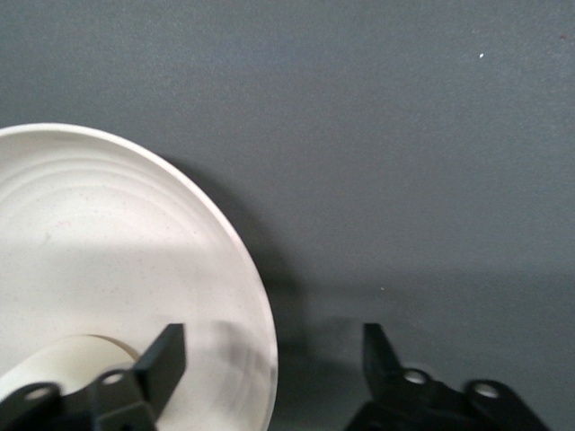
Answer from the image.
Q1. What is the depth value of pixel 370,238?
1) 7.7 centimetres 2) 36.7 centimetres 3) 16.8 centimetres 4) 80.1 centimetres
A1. 3

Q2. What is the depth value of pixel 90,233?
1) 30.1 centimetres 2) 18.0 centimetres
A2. 2

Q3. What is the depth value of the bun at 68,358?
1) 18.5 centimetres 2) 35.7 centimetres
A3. 1

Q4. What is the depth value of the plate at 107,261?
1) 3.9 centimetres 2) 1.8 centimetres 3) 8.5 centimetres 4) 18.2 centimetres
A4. 4

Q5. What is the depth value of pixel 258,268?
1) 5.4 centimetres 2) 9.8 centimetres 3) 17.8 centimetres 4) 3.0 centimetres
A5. 3

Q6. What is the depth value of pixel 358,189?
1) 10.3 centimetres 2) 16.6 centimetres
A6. 2

